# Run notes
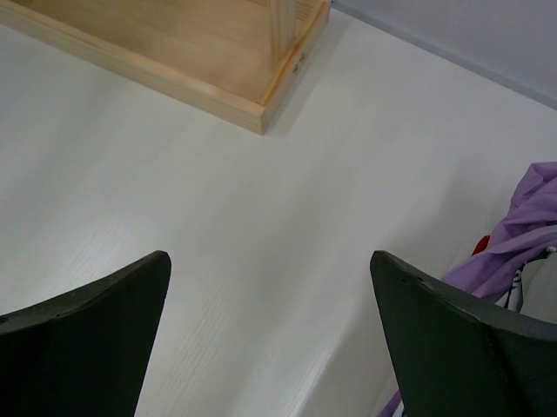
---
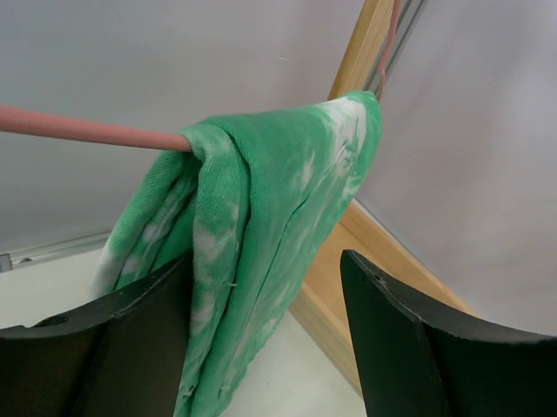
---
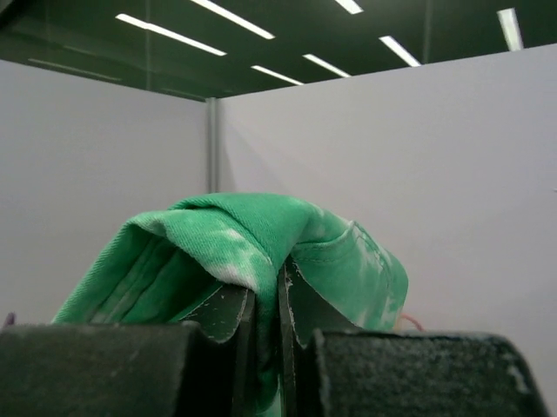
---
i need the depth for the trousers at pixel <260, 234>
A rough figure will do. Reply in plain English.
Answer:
Estimated at 0.12m.
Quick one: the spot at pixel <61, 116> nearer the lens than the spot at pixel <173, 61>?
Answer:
yep
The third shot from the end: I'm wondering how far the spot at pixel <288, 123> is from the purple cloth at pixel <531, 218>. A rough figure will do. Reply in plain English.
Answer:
I get 0.32m.
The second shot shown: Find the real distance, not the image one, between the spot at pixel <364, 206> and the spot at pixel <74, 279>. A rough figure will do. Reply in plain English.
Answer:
It's about 0.59m.
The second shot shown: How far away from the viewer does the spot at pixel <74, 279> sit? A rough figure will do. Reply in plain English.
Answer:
The spot at pixel <74, 279> sits about 0.43m away.
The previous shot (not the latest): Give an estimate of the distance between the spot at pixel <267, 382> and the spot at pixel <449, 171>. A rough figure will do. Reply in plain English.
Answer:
roughly 0.48m
